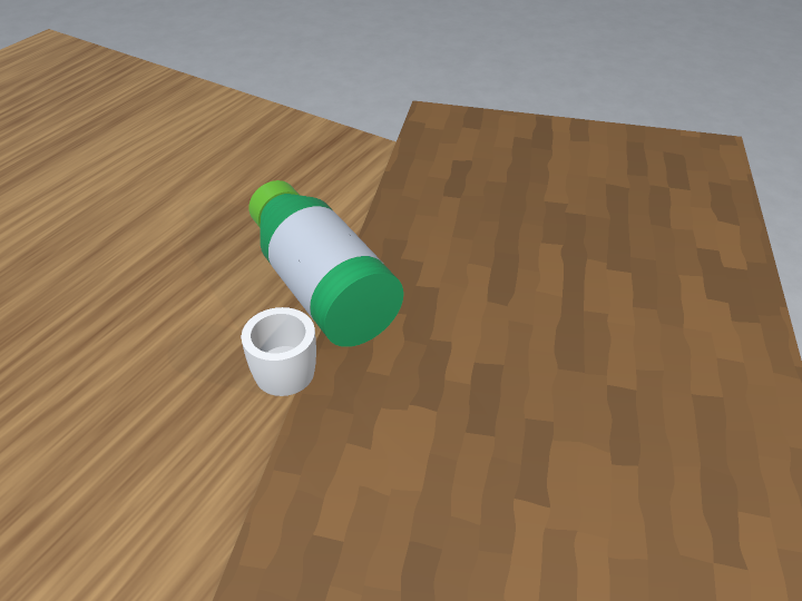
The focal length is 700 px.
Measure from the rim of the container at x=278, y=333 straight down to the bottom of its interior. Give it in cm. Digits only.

2

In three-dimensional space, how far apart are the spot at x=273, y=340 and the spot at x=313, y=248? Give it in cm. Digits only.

5

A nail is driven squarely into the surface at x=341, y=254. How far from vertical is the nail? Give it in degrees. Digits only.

2

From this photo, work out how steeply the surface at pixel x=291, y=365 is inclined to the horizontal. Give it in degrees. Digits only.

89

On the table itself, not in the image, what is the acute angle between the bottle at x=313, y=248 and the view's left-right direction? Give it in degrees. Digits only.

57

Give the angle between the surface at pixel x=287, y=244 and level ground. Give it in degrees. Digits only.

46

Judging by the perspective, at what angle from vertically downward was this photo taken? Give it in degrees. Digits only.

46

